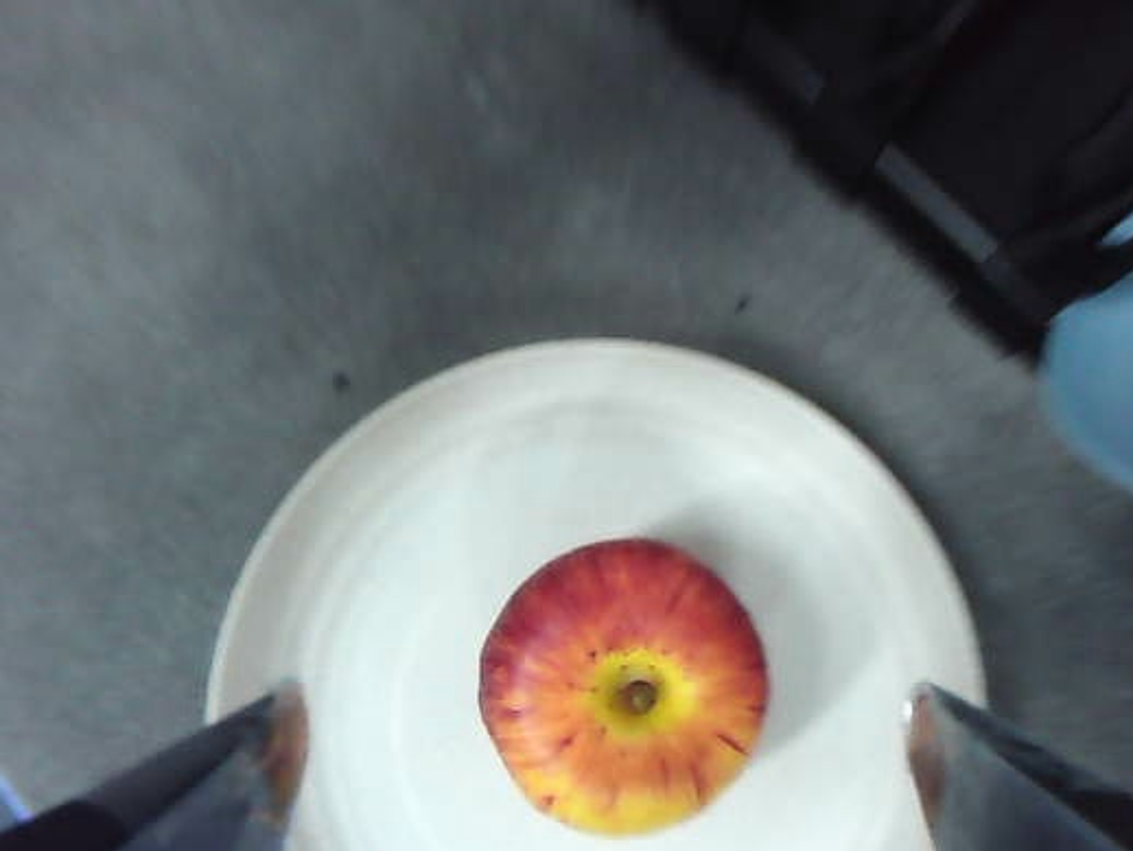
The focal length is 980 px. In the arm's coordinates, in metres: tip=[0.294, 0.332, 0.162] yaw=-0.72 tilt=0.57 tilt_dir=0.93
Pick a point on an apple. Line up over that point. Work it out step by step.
Apple: pixel (622, 685)
Going straight down, the gripper lands at: (625, 713)
Error right in the picture ≈ -0.001 m
Error up in the picture ≈ 0.006 m
Picture right, in the arm's axes = (cos(yaw), sin(yaw)) = (cos(-0.72), sin(-0.72)) = (0.752, -0.659)
Picture up, in the arm's axes = (-sin(yaw), cos(yaw)) = (0.659, 0.752)
Move = error right · picture right + error up · picture up = -0.001 · (0.752, -0.659) + 0.006 · (0.659, 0.752) = (0.003, 0.005) m
Goal = tip + move = (0.294, 0.332) + (0.003, 0.005) = (0.297, 0.337) m
Distance to move = √(0.003² + 0.005²) = 0.006 m
Lined up before moving (within 0.02 m)? 0.006 < 0.02, so yes
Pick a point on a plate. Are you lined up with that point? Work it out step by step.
Plate: pixel (401, 558)
Going straight down, the gripper lands at: (625, 713)
Error right in the picture ≈ -0.065 m
Error up in the picture ≈ 0.042 m
Picture right, in the arm's axes = (cos(yaw), sin(yaw)) = (cos(-0.72), sin(-0.72)) = (0.752, -0.659)
Picture up, in the arm's axes = (-sin(yaw), cos(yaw)) = (0.659, 0.752)
Move = error right · picture right + error up · picture up = -0.065 · (0.752, -0.659) + 0.042 · (0.659, 0.752) = (-0.021, 0.074) m
Goal = tip + move = (0.294, 0.332) + (-0.021, 0.074) = (0.273, 0.406) m
Distance to move = √((-0.021)² + 0.074²) = 0.077 m
Lined up (within 0.02 m)? 0.077 ≥ 0.02, so no
